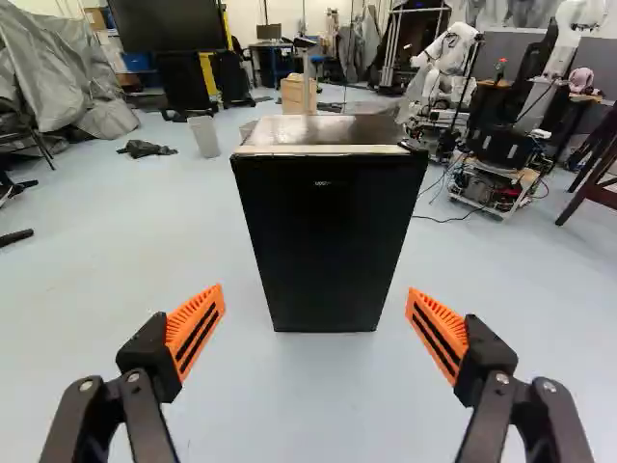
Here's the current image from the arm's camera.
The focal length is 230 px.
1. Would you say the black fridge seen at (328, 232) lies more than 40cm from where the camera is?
Yes
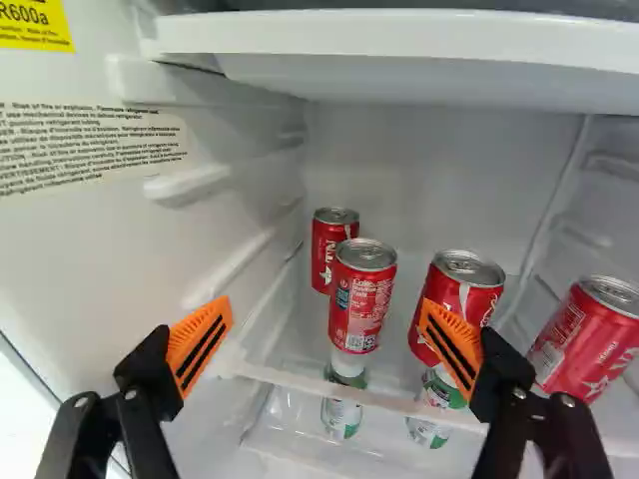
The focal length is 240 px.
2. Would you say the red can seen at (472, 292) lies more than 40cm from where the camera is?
No
